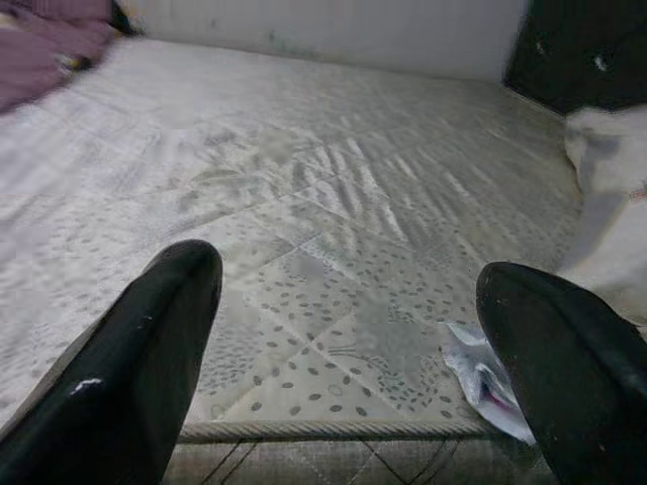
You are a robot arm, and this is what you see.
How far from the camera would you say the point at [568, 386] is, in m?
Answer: 0.069 metres
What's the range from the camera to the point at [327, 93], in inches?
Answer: 39.7 inches
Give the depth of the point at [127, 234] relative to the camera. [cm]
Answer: 41.8 centimetres
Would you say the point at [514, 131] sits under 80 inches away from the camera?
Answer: yes
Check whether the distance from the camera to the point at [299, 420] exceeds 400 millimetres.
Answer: no
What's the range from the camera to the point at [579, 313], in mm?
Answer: 70 millimetres
